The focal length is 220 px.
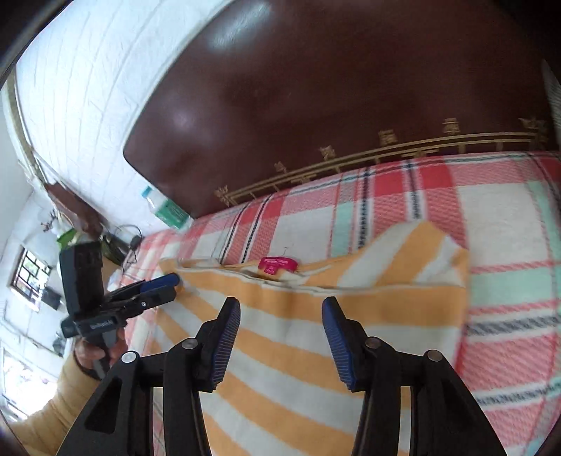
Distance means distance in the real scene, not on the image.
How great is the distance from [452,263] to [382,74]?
0.181 meters

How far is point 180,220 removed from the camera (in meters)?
0.508

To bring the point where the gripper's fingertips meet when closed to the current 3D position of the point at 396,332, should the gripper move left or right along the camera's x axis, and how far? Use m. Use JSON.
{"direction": "right", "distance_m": 0.073}

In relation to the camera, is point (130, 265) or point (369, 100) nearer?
point (369, 100)

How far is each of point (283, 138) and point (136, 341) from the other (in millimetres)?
484

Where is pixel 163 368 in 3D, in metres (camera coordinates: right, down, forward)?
(-0.043, 0.045, 0.061)

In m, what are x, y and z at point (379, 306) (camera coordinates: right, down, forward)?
(0.068, 0.043, 0.136)

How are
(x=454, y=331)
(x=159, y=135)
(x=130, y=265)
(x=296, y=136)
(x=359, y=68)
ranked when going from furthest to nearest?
(x=130, y=265), (x=159, y=135), (x=296, y=136), (x=359, y=68), (x=454, y=331)

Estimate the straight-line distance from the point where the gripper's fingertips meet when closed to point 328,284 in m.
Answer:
0.060

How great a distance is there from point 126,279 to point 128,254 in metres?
0.257

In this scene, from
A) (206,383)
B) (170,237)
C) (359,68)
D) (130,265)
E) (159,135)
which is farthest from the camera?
(130,265)

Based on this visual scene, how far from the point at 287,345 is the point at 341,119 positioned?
23.2 cm

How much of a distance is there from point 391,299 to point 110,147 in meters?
0.612

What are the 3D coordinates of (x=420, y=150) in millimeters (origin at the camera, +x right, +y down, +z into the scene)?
(159, -108, 194)

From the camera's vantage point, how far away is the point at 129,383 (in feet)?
0.162

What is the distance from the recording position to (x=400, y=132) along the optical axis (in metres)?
0.188

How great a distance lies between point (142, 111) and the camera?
0.255m

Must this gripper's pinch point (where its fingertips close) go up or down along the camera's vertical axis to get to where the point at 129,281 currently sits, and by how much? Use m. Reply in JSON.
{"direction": "down", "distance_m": 0.094}

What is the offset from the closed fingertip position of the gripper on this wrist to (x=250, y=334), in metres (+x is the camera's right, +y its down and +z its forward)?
(-0.030, 0.045, 0.055)

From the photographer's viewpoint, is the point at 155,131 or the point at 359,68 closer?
the point at 359,68

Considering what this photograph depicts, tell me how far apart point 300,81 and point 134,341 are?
551mm

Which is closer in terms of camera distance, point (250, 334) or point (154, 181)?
point (250, 334)

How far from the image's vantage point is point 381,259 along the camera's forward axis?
6.01 inches

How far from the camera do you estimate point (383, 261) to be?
15.1cm

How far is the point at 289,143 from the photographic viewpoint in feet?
0.843

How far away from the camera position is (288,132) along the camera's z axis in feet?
0.791

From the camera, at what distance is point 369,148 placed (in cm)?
22.2
